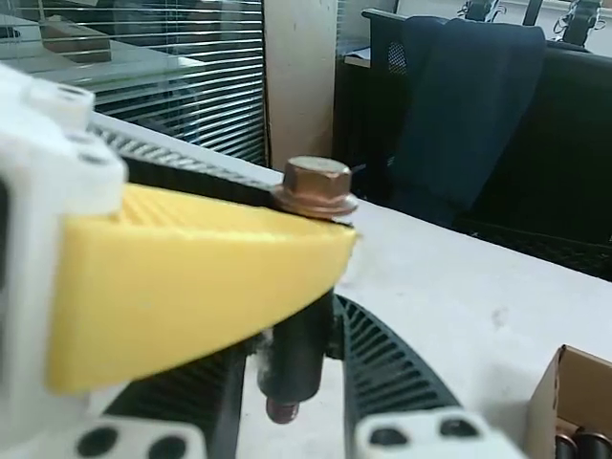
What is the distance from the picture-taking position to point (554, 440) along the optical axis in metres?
0.199

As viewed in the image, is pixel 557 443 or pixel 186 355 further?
pixel 557 443

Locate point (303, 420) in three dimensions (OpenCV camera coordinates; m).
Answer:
(-0.007, 0.108, 0.246)

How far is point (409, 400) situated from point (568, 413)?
0.234 meters

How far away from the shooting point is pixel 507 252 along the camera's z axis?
443mm

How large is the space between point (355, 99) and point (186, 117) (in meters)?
0.858

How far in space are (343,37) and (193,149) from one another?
47.29 inches

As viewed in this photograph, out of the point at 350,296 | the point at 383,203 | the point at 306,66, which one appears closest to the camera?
the point at 350,296

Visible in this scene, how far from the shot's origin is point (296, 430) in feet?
0.787

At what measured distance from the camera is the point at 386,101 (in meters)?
0.609

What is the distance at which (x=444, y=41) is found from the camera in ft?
1.536

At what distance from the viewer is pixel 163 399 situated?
0.284 ft

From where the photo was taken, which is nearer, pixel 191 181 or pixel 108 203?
pixel 108 203

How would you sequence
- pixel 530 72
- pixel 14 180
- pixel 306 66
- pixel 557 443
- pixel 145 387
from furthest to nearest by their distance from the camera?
pixel 306 66 > pixel 530 72 > pixel 557 443 > pixel 145 387 > pixel 14 180

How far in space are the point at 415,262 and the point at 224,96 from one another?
0.839m

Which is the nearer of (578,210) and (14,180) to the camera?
(14,180)

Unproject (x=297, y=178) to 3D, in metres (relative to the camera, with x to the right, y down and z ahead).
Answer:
(-0.004, -0.012, 0.101)

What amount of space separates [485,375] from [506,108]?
11.55 inches

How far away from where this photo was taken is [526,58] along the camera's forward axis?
43.5 cm

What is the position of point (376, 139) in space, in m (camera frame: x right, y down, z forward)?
(0.093, -0.138, 0.653)

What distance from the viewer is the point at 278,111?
47.77 inches

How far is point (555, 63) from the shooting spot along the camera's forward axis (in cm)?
43.8

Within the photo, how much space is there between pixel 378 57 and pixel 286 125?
712 millimetres
